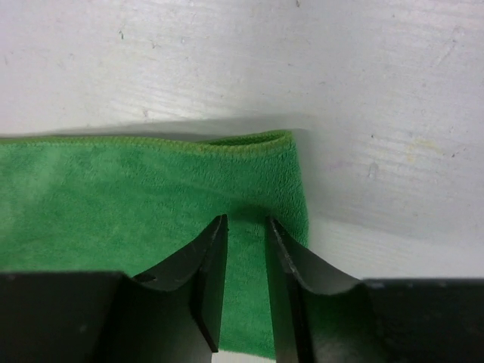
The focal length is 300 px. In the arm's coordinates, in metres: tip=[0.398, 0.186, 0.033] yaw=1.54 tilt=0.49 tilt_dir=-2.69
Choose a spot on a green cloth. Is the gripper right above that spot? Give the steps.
Green cloth: at (93, 202)
Spot straight below the gripper: (249, 213)
Gap right in the picture ≈ -0.097 m
Gap up in the picture ≈ -0.006 m (measured parallel to the ground, though from here the point appears above the landing spot)
Picture right, in the arm's axes = (cos(yaw), sin(yaw)) = (cos(1.54), sin(1.54)) = (0.031, 1.000)
Picture up, in the arm's axes = (-sin(yaw), cos(yaw)) = (-1.000, 0.031)
Move = gap right · picture right + gap up · picture up = -0.097 · (0.031, 1.000) + (-0.006) · (-1.000, 0.031) = (0.003, -0.097) m
New position = tip + move = (0.398, 0.186) + (0.003, -0.097) = (0.401, 0.089) m
Length of the move = √(0.003² + (-0.097)²) = 0.097 m
Lined up (within 0.02 m)? 0.097 ≥ 0.02, so no
